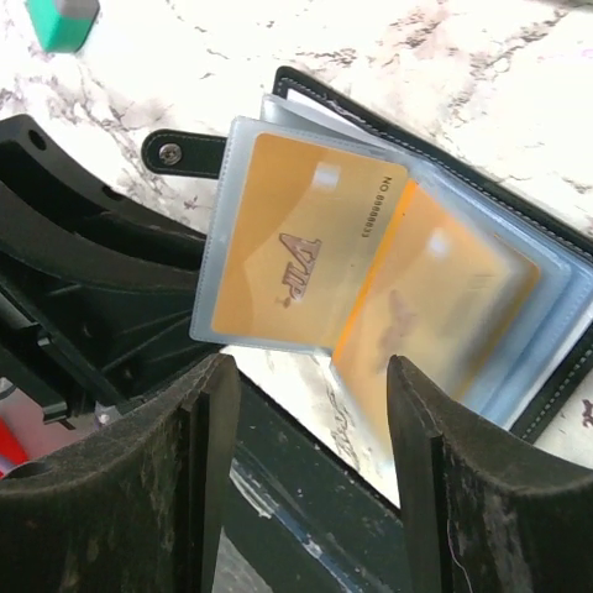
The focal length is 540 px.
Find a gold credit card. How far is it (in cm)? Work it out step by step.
Pixel: (320, 190)
Edge pixels: (234, 229), (371, 262)
Size in the image = sqrt((371 - 234)^2 + (262 - 229)^2) = 141 px
Actual size ≈ 5.1 cm
Distance = focal length * actual size / size in the image = 540 * 5.1 / 141 = 19.5 cm
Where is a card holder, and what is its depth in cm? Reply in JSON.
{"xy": [178, 153], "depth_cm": 21.8}
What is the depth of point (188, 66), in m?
0.266
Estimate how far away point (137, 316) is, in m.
0.199
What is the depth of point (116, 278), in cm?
18.5
